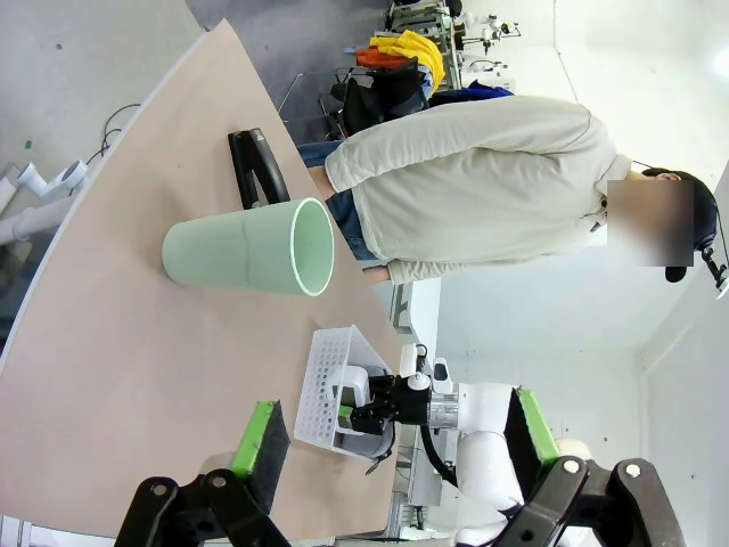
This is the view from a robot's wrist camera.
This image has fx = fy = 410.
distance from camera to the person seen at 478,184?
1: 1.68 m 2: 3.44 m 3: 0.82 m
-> 3
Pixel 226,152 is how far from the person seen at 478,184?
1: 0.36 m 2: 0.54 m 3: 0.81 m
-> 2
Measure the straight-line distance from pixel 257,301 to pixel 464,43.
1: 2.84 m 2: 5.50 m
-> 2
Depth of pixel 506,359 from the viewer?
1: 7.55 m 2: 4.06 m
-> 2
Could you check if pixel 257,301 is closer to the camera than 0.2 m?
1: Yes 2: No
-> 2
